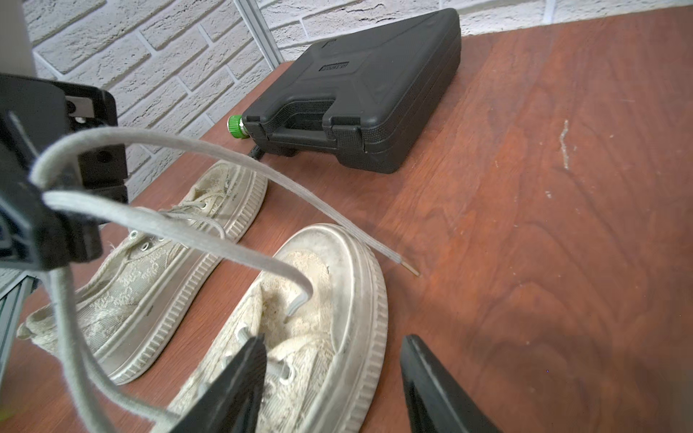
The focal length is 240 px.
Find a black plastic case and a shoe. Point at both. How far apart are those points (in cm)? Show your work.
Black plastic case: at (350, 104), depth ≈ 22.2 cm
Shoe: at (326, 349), depth ≈ 12.4 cm
Gap in the image plane ≈ 15.8 cm
Depth gap = 22.2 - 12.4 = 9.8 cm
Total distance = √(gap in the image plane² + depth gap²) = √(15.8² + 9.8²) = 18.6 cm
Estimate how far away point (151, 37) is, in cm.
51.6
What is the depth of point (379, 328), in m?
0.14
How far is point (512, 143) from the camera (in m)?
0.20
